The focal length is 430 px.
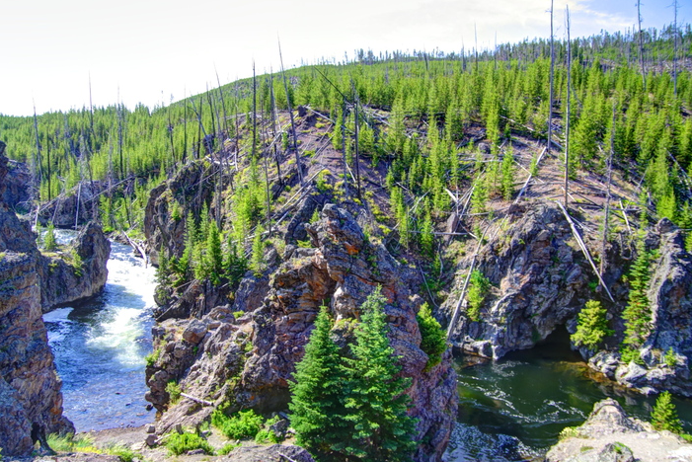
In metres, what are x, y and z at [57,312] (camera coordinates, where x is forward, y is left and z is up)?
(48.57, 32.13, -9.08)

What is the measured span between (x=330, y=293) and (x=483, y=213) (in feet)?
99.8

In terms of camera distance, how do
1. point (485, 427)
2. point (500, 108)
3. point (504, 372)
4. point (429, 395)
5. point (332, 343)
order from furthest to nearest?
point (500, 108)
point (504, 372)
point (485, 427)
point (429, 395)
point (332, 343)

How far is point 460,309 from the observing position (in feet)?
138

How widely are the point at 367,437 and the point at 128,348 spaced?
31.4 meters

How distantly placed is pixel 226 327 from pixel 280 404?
6342mm

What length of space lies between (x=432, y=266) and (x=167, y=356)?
29.1 m

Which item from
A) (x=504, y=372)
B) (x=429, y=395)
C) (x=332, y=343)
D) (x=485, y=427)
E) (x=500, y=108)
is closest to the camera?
(x=332, y=343)

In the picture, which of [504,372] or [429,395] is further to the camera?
[504,372]

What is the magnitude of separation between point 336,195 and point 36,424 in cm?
3624

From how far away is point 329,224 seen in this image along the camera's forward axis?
21878 millimetres

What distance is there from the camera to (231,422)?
19.4 meters

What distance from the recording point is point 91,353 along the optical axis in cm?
3881

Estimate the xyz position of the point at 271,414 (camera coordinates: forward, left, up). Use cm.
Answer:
(2084, 357, -884)

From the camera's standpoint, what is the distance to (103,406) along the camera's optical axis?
30.6 metres

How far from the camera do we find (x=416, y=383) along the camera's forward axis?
795 inches

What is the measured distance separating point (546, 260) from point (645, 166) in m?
21.1

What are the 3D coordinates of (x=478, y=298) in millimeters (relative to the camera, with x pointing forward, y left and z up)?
(40619, -12545, -6408)

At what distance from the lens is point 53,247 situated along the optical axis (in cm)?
5540

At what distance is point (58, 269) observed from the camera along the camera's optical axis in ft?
159

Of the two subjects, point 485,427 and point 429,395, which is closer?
point 429,395

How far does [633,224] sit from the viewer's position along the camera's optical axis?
40.7 metres

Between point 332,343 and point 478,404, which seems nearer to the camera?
point 332,343
